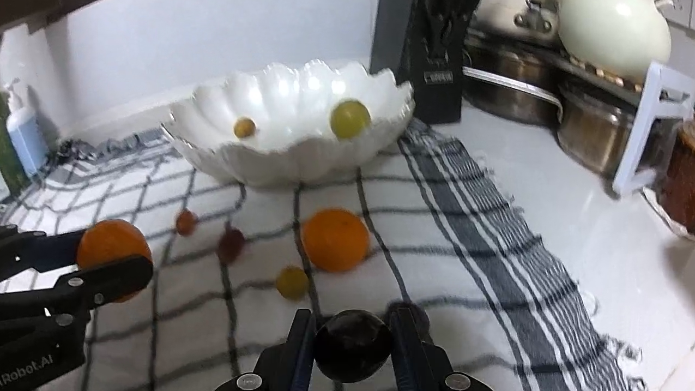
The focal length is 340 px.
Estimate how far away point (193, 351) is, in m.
0.184
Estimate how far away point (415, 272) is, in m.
0.233
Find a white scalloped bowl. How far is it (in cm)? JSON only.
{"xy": [294, 146], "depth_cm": 24.6}
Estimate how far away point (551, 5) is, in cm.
32.7
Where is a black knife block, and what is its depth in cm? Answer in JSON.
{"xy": [422, 23], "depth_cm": 33.8}
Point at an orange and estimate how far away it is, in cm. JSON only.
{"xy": [334, 234], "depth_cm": 22.1}
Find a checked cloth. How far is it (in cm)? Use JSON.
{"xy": [452, 247], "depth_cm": 25.2}
